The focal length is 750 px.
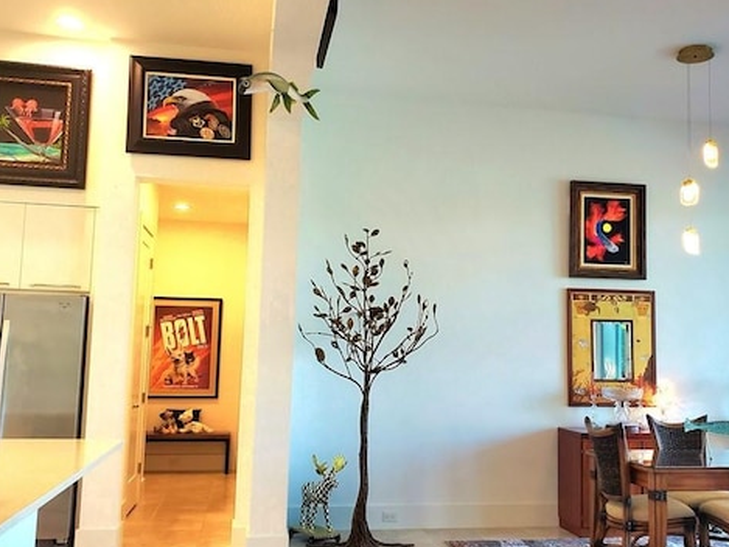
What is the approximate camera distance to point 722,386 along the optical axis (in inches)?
239

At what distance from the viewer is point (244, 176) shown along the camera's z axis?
5.09 metres

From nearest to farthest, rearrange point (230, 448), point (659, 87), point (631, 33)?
1. point (631, 33)
2. point (659, 87)
3. point (230, 448)

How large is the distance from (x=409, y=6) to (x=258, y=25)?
38.9 inches

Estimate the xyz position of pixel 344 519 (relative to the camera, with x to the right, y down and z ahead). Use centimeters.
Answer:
(-15, 180, 545)

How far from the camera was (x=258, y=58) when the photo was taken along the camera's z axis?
515 centimetres

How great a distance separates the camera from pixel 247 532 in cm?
454

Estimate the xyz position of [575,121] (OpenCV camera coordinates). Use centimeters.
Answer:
(175, -125, 610)

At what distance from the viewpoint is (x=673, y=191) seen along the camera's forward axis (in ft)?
20.3

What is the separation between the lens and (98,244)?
4918 mm

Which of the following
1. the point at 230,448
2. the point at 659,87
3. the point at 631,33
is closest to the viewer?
the point at 631,33

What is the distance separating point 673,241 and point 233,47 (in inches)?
152

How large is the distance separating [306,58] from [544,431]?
334 centimetres

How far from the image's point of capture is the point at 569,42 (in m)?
4.71

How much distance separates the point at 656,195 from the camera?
6147mm

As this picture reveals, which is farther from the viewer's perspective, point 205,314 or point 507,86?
point 205,314

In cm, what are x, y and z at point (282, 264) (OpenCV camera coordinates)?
(-51, -5, 468)

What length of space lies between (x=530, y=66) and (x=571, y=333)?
212 cm

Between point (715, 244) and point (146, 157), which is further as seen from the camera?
point (715, 244)

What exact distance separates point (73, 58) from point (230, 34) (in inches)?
42.0

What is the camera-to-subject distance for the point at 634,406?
19.1 feet

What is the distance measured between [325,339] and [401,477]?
1192mm
